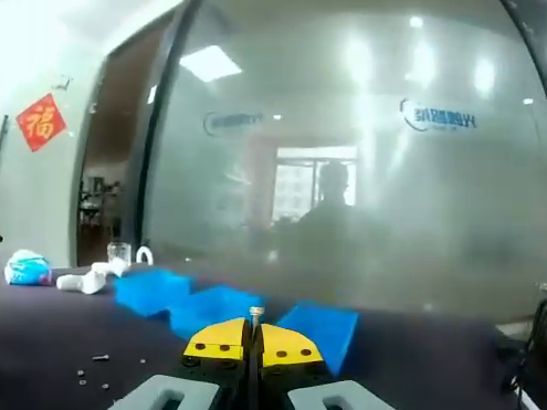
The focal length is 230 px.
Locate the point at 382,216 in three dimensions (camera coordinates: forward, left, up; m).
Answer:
(0.547, -0.276, -0.026)

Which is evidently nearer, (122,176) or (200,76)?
(200,76)

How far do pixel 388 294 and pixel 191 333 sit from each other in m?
0.47

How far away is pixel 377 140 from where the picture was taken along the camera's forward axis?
0.56 meters

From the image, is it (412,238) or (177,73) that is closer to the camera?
(412,238)

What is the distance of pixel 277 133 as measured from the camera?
2.206 ft

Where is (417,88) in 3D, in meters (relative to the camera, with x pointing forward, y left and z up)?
(0.516, -0.412, 0.331)

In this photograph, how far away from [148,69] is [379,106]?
1.24 meters

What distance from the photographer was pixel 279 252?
64.7cm

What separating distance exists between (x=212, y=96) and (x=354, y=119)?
0.51m

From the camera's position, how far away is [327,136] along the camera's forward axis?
2.015ft

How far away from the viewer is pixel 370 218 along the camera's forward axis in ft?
1.83

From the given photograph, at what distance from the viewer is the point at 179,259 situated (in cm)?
79.4

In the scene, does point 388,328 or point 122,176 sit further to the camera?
point 122,176

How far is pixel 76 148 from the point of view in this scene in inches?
48.79

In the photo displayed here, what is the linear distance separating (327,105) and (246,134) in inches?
10.40

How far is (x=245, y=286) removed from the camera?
67.9 cm
